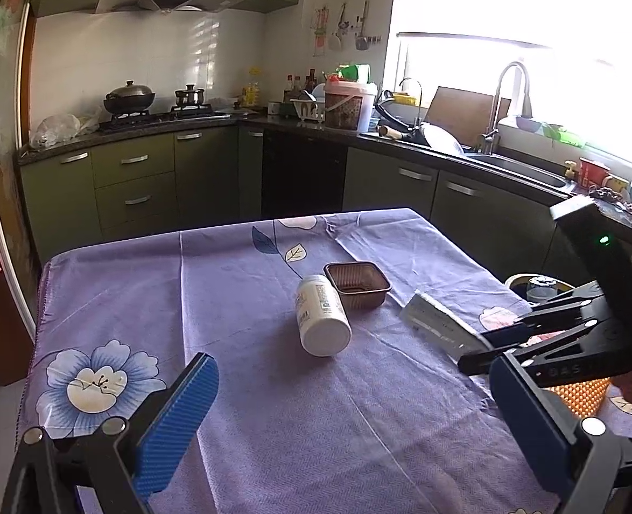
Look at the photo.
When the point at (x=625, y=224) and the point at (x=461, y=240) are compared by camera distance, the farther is the point at (x=461, y=240).
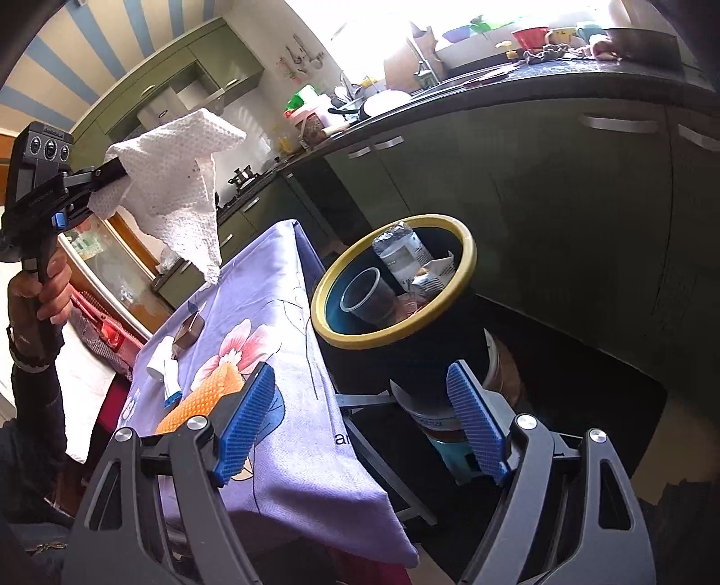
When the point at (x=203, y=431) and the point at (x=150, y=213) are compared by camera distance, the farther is the point at (x=150, y=213).
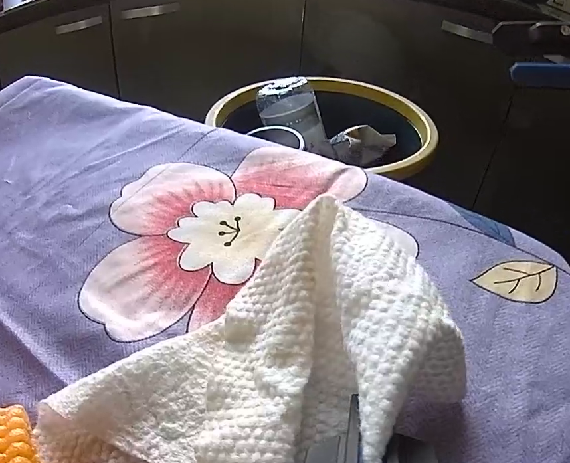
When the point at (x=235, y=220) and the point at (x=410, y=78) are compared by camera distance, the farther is the point at (x=410, y=78).
